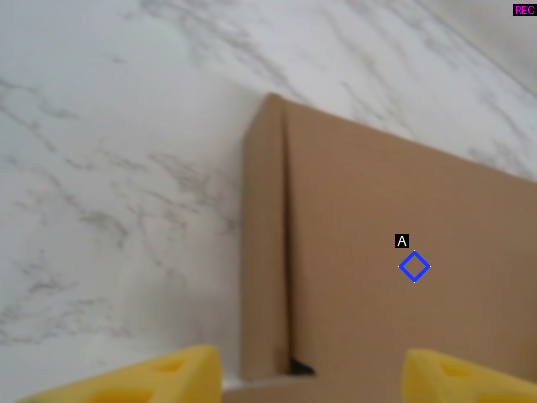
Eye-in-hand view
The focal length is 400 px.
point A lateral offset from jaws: 57 mm right
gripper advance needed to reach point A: 127 mm
